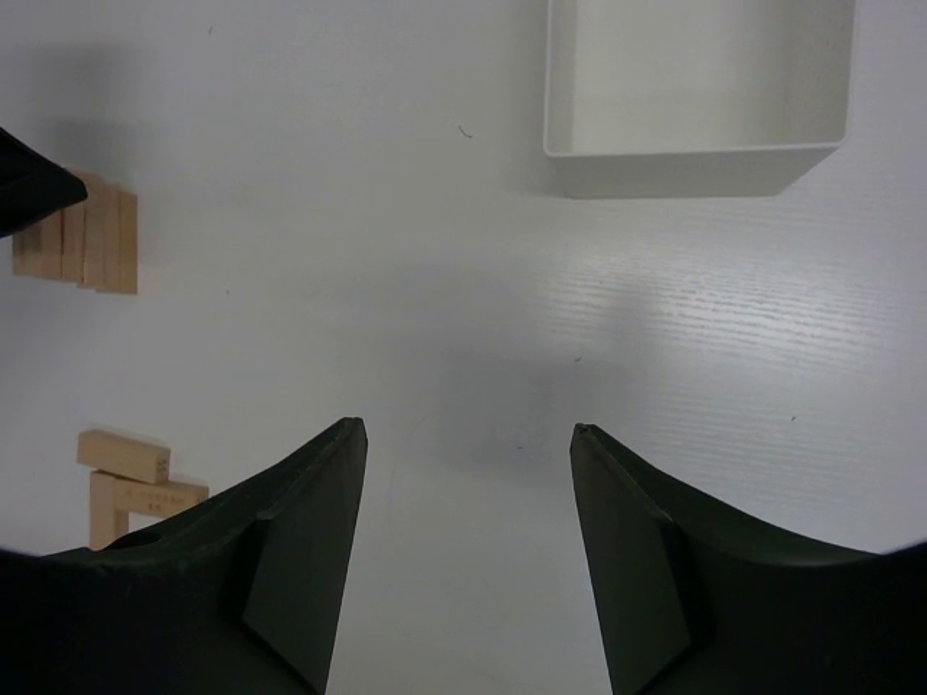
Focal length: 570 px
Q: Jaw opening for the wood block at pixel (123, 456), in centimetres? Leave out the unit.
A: 2.9
